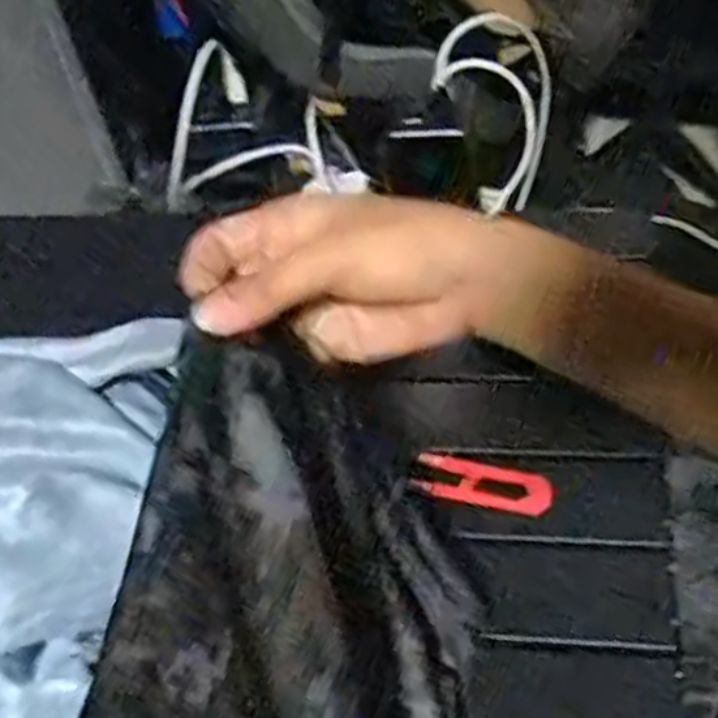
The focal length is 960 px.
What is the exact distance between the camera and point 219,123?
59.2 centimetres

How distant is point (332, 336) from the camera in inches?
15.64

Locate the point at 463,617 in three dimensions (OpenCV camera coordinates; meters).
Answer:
(0.049, 0.122, 0.449)

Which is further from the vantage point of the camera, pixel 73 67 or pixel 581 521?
pixel 73 67

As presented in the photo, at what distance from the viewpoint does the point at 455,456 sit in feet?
1.773

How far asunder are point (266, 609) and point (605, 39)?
1149 millimetres

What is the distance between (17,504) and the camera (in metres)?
0.533

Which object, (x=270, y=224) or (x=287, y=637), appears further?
(x=270, y=224)

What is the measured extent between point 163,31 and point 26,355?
75.8 centimetres

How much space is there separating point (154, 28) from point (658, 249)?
0.714m

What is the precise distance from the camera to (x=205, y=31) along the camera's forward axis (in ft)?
4.061

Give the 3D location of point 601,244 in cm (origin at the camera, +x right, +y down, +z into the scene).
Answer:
(31.2, -14.8, 121.0)

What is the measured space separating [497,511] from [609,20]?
93.9cm

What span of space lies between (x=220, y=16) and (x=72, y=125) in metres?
0.243

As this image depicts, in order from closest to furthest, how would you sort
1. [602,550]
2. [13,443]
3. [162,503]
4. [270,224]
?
[162,503] → [270,224] → [602,550] → [13,443]

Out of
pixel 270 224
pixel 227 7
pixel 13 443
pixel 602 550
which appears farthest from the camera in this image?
pixel 227 7

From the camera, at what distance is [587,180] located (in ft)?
3.846

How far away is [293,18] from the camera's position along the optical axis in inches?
46.17

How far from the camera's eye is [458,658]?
448 mm

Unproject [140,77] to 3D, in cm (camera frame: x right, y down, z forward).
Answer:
(-29.8, -38.5, 133.0)

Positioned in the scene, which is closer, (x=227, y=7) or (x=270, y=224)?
(x=270, y=224)

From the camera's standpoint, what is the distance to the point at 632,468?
529mm

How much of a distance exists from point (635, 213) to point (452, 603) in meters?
0.855
